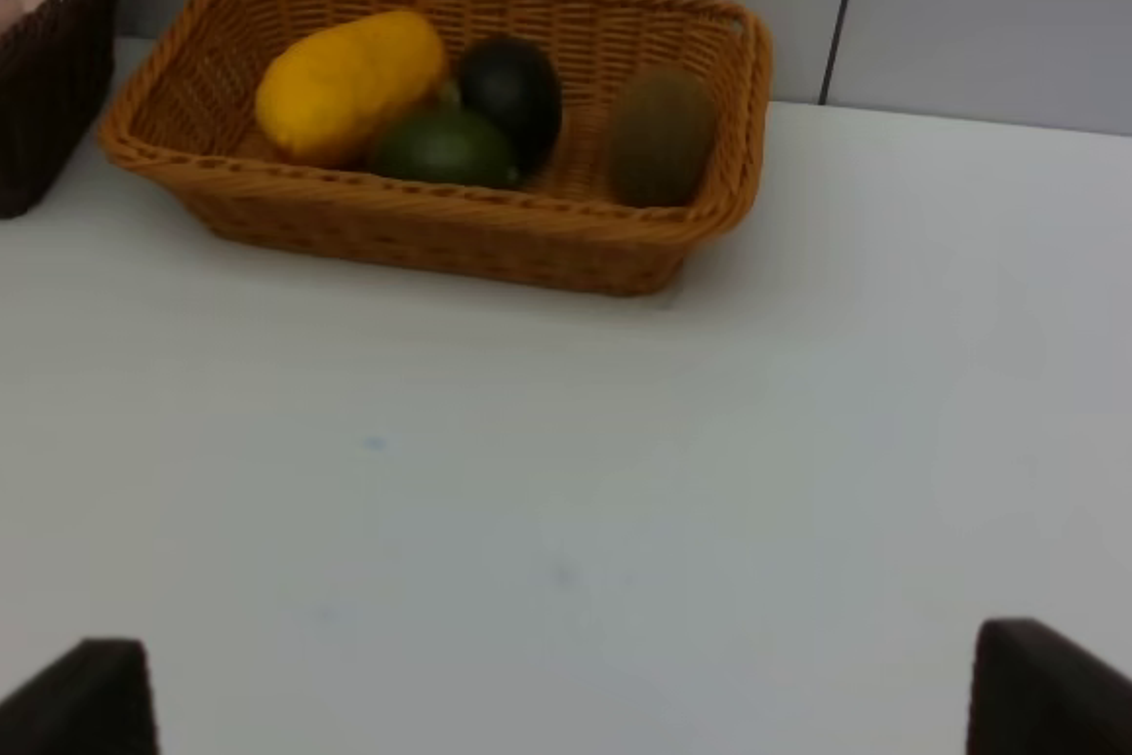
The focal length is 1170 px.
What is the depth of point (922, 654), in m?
0.423
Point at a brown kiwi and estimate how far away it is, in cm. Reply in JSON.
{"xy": [664, 119], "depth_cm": 55.9}
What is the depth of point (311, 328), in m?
0.538
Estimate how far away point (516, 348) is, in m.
0.530
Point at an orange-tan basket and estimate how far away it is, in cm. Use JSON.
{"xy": [182, 129], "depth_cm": 58.1}
